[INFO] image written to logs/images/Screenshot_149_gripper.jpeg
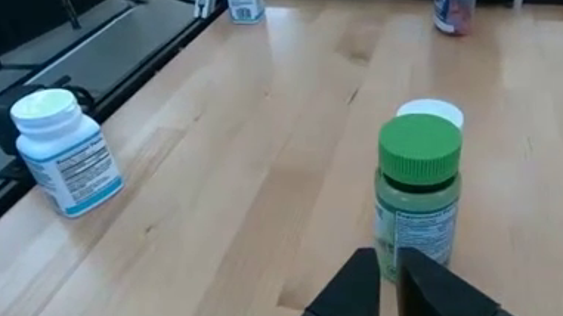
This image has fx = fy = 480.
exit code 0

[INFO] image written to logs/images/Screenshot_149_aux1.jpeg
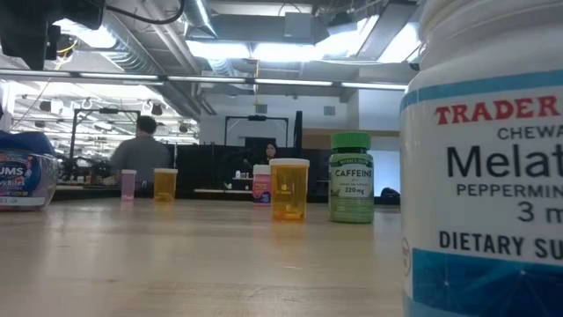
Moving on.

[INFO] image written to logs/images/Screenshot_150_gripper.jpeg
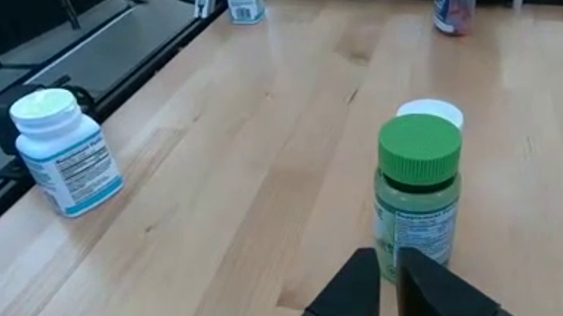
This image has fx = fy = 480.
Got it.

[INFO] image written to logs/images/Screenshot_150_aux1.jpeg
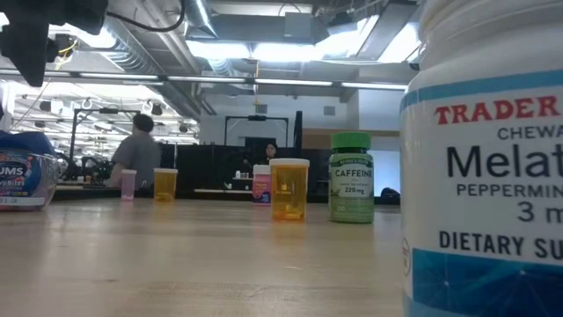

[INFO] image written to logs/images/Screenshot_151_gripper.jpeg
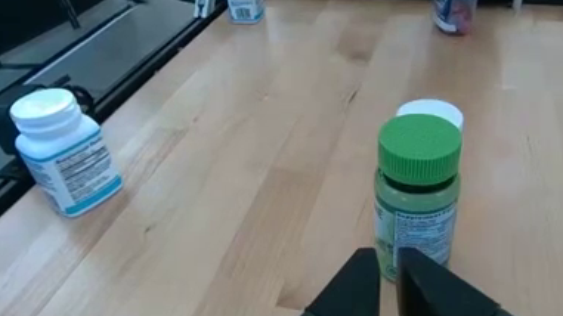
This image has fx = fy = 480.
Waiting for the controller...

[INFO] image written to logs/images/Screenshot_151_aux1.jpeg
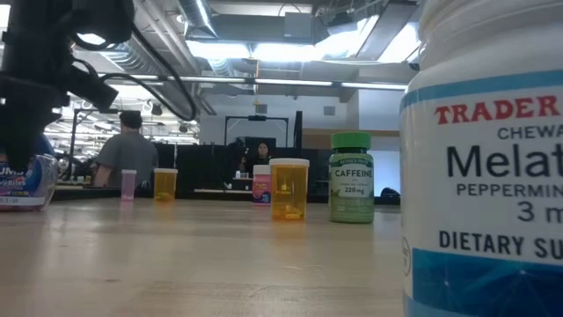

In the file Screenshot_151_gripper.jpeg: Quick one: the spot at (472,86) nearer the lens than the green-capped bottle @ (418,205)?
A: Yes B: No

B

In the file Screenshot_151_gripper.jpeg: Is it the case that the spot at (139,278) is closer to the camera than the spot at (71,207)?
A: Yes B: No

A

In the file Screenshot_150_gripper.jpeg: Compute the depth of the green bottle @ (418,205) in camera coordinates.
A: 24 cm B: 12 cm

A

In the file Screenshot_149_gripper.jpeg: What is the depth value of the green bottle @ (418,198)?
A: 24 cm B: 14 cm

A

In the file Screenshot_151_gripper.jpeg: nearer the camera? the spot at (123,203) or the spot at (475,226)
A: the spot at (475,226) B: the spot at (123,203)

A

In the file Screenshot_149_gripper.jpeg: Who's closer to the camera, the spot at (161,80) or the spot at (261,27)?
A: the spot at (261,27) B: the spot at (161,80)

B

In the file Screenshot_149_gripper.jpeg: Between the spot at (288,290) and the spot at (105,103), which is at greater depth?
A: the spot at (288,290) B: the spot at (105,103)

B

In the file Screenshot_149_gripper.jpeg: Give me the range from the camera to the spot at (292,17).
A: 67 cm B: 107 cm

A

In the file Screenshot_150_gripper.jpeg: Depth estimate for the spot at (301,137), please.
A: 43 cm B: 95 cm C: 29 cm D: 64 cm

A

